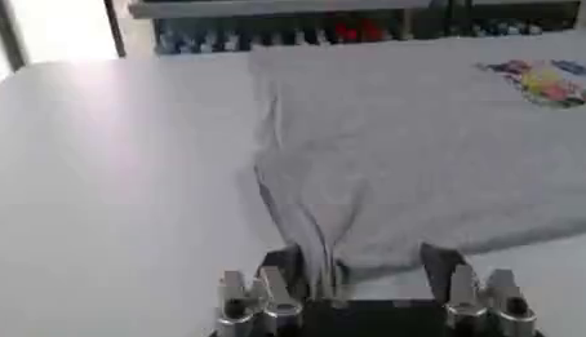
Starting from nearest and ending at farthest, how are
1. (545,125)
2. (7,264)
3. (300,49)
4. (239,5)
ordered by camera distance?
(7,264) < (545,125) < (300,49) < (239,5)

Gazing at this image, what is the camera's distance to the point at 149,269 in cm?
23.6

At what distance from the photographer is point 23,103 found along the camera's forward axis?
1.469 ft

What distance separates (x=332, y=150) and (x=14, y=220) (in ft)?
0.698

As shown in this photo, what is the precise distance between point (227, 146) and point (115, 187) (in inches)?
3.44

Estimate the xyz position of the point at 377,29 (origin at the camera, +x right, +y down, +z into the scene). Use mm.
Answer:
(280, -460, 1371)

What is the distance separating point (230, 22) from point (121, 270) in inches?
53.02

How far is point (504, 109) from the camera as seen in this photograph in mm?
383

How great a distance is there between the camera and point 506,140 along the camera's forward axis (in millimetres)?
331

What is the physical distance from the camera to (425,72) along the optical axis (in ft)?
1.566

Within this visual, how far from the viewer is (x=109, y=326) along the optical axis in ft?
0.674

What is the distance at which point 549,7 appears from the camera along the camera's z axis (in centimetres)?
149.6

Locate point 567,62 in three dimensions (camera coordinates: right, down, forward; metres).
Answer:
(0.339, -0.131, 0.489)

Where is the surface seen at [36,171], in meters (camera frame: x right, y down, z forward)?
(-0.186, 0.002, 0.331)

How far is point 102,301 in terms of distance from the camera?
21.9 cm

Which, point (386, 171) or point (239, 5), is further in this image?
point (239, 5)

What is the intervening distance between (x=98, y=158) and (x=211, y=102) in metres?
0.124

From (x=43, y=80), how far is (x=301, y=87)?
29.5 cm

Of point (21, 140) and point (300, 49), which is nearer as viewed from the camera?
point (21, 140)

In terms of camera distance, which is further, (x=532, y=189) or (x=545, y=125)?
(x=545, y=125)

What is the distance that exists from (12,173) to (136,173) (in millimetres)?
91

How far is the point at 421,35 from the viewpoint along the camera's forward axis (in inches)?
55.23

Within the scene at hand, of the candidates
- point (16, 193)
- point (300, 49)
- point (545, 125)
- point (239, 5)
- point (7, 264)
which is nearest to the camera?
point (7, 264)
